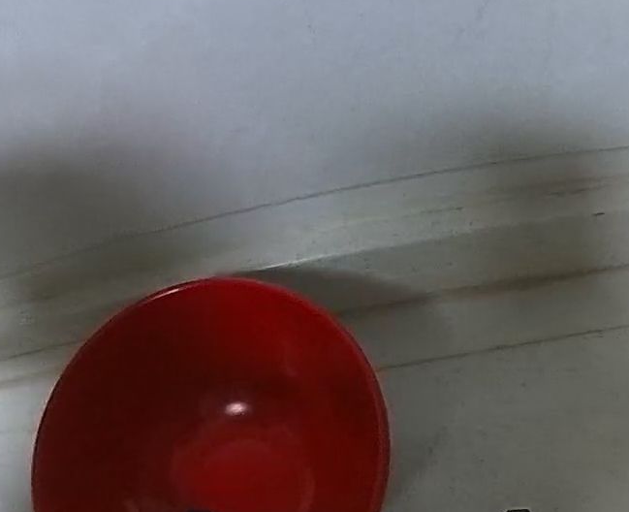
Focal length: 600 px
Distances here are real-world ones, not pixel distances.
> What is the distance between pixel (604, 479) and pixel (339, 426), measured point to point?
10.5 centimetres
> Please compute the straight-line distance between pixel (496, 44) and pixel (135, 367).
16.4 centimetres
> Distance of pixel (455, 506) from the lens?
20.3 centimetres
> Are the camera and pixel (604, 479) less than 40 centimetres apart? Write 1 for yes and 0 for no.
1
> I need to know which of pixel (496, 44) and pixel (545, 195) is farther from the camera.
pixel (545, 195)
> What's the spatial distance between pixel (262, 425) and pixel (545, 195)?
14.1 centimetres
